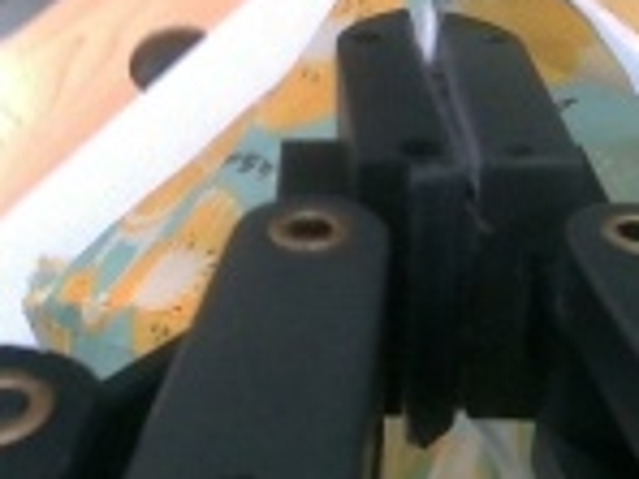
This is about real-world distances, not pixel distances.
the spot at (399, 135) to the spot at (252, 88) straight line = 36.8 centimeters
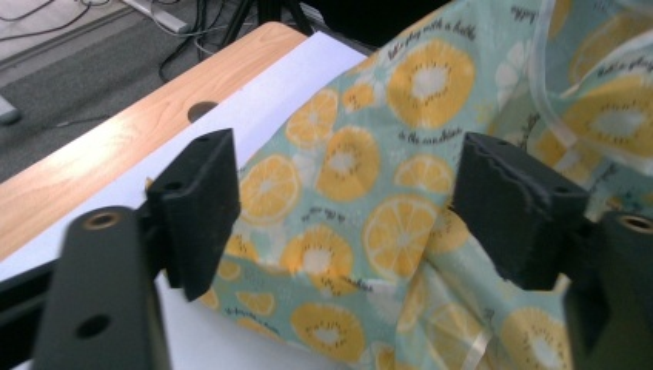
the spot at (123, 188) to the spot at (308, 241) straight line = 23.4 centimeters
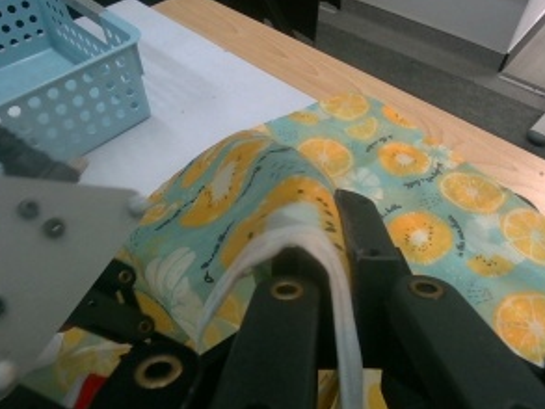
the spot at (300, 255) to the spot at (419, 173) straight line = 28.5 centimeters
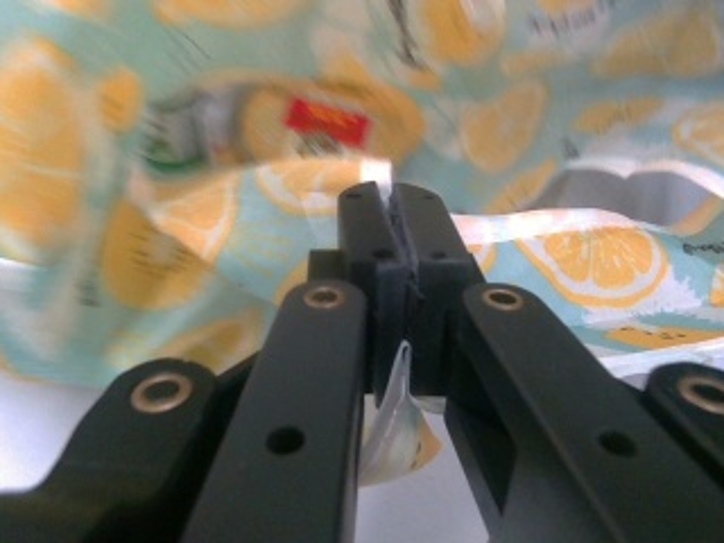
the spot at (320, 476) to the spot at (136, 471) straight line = 1.9 centimeters
